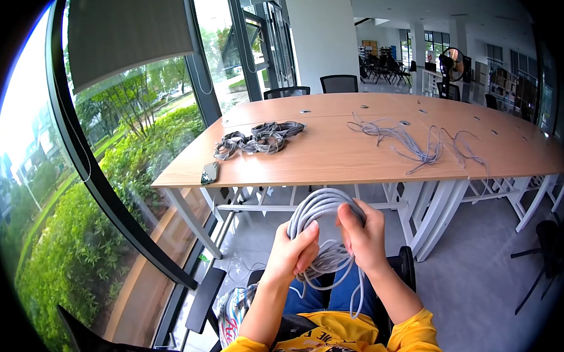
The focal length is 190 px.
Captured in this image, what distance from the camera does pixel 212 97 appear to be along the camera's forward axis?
1409 millimetres

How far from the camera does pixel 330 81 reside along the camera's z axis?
2.132 meters

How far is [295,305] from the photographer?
0.488 meters

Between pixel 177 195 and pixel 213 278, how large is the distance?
1.933ft

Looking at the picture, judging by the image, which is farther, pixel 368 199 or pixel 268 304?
pixel 368 199

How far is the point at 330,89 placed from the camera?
2.157 m

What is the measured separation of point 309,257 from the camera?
24.2 centimetres

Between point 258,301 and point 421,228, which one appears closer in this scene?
point 258,301

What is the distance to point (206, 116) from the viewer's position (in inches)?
59.04

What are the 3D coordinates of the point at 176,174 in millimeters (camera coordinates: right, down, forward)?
(-498, -9, 809)

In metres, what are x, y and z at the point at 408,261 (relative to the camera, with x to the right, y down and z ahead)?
(0.376, 0.254, 0.442)

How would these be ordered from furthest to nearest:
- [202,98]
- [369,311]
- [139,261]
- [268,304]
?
[202,98]
[139,261]
[369,311]
[268,304]

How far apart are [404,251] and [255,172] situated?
588mm

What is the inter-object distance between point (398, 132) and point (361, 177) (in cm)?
34.0

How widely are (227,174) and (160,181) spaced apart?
0.383 meters

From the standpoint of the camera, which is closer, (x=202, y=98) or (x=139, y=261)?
(x=139, y=261)

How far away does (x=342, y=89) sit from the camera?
2148 millimetres

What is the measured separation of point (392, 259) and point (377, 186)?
156.0 cm

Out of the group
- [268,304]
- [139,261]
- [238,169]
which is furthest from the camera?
[139,261]

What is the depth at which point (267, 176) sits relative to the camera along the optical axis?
2.206 feet

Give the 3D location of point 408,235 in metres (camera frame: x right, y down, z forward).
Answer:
(0.781, 0.363, 0.966)

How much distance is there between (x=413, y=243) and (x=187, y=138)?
2.128m

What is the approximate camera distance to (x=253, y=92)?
2.482m
